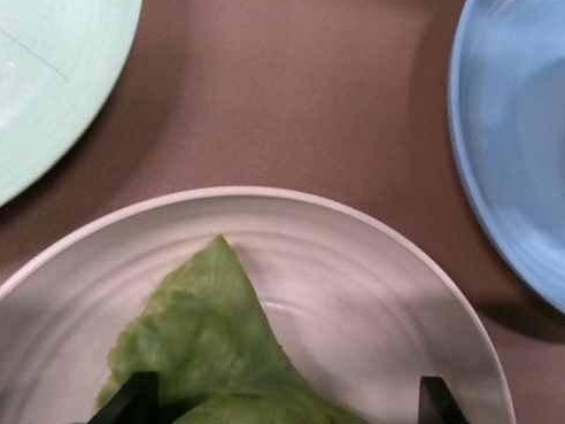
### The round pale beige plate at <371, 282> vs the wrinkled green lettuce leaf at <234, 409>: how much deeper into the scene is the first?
~3.0 centimeters.

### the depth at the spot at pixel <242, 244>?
~16.3 centimeters.

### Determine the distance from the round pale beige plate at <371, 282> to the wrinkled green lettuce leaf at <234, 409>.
~6.7 centimeters.

